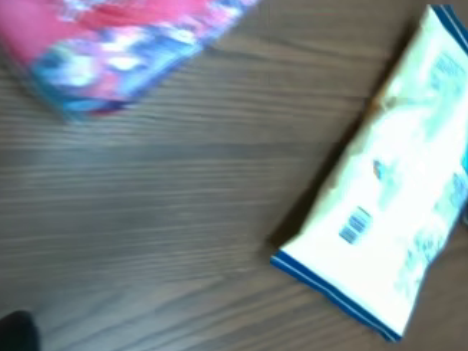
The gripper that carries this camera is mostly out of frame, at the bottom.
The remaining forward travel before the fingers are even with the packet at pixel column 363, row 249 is 20.0 centimetres.
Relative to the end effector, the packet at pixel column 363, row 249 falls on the right.
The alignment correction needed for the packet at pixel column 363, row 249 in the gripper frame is 8.1 centimetres right and 12.1 centimetres down.
